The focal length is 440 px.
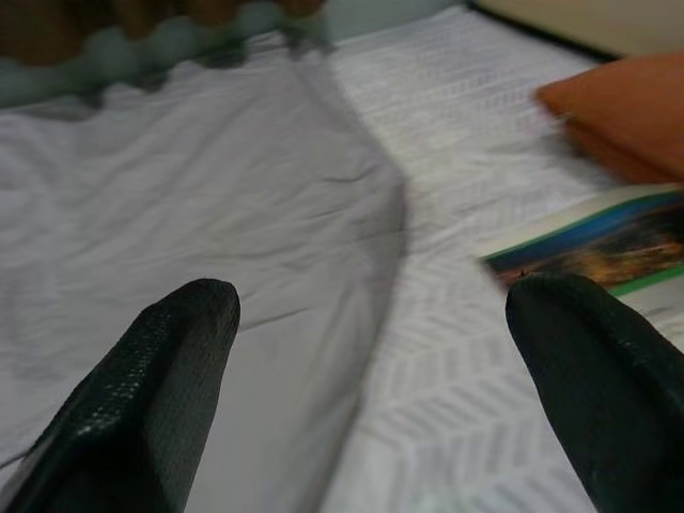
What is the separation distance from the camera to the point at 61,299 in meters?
0.447

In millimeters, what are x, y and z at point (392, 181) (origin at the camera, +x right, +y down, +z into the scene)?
(52, -84, 480)

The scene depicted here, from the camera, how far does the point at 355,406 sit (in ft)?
1.057

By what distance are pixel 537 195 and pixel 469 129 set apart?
166 millimetres

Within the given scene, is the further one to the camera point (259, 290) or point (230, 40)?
point (230, 40)

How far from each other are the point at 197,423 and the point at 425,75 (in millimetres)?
776

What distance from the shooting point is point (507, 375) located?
0.333 meters

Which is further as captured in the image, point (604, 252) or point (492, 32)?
point (492, 32)

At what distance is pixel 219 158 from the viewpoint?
23.49 inches

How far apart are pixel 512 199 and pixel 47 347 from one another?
49.4 centimetres

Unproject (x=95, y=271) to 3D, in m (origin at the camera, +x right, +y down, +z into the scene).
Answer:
(-0.273, 0.016, 0.471)

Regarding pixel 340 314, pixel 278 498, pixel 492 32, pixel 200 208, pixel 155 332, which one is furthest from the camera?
pixel 492 32

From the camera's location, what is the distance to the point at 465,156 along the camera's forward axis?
21.93 inches

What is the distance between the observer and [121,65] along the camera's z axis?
2.742 feet

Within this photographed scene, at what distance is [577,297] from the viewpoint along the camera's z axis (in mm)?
80

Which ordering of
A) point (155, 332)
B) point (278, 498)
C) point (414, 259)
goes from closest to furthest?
1. point (155, 332)
2. point (278, 498)
3. point (414, 259)

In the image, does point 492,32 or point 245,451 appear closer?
point 245,451

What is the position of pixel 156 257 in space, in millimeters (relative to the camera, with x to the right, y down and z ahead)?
(-208, 0, 476)

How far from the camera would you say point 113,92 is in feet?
2.700

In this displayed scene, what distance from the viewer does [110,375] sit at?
62mm

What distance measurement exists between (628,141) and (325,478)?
40.6 centimetres

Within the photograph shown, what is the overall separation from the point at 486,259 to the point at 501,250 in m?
0.019

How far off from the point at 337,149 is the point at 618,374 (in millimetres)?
532
